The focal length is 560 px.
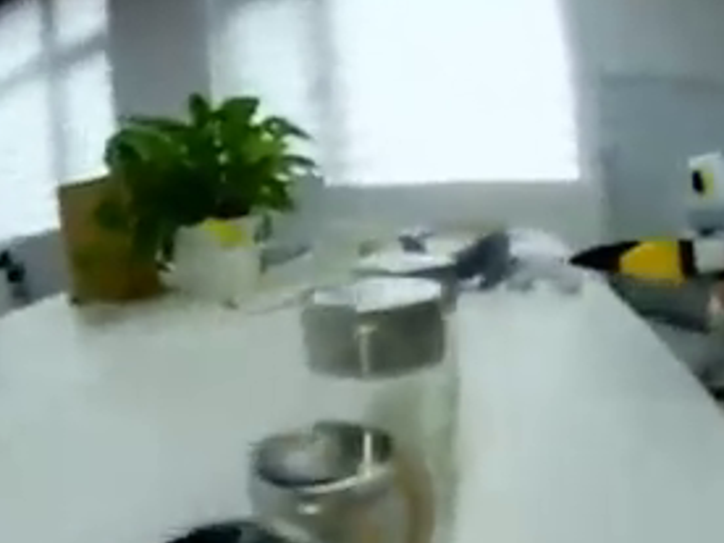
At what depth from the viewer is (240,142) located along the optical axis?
91.6 centimetres

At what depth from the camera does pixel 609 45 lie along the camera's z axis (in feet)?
7.023

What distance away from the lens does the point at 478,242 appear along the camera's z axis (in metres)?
0.887

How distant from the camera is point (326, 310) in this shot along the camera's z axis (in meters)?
0.189

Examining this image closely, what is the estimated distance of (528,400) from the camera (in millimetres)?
410

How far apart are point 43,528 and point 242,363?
0.995 ft

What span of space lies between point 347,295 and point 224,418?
0.245 meters

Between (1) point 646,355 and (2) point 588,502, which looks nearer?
(2) point 588,502

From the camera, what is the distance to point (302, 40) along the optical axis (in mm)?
2507

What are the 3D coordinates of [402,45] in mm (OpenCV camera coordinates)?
(209, -1052, 2390)

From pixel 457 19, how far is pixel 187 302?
1.995 m

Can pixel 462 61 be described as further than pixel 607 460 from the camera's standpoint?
Yes

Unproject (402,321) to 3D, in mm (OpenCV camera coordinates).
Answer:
(14, 17, 188)

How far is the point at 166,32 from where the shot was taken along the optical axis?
8.800 feet

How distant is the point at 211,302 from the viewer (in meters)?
0.896

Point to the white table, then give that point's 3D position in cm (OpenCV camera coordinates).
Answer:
[667, 536], at (15.9, 12.0, 22.1)

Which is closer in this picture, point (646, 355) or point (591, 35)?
point (646, 355)

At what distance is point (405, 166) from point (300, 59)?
2.407ft
